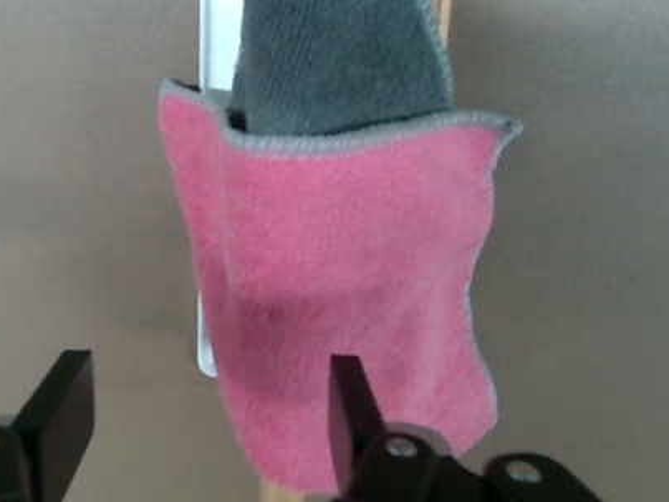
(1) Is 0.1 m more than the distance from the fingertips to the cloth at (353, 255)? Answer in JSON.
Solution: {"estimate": true}
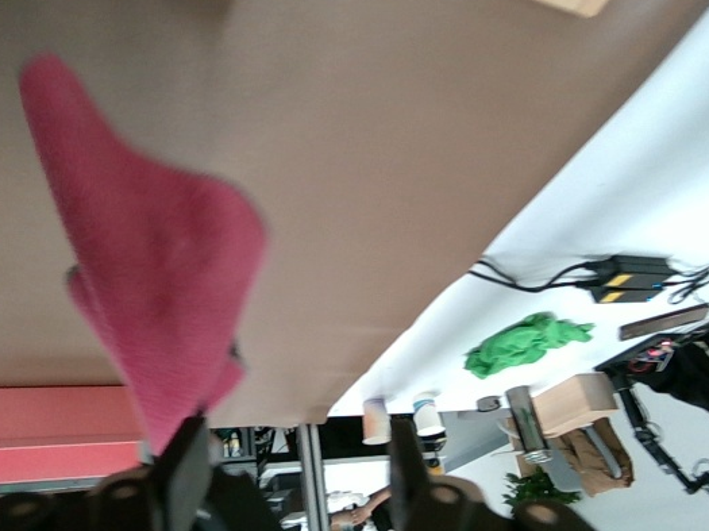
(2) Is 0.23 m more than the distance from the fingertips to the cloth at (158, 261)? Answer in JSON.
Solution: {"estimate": true}
